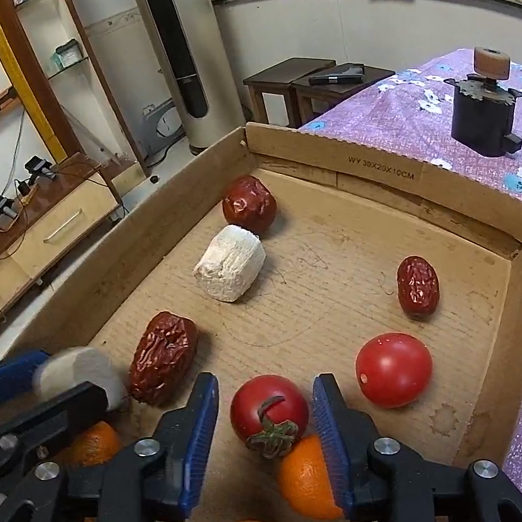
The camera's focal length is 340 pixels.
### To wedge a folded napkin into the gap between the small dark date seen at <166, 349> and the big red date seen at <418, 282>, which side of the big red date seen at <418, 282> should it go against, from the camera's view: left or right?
left

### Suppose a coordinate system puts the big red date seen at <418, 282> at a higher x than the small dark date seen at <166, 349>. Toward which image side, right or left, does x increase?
right

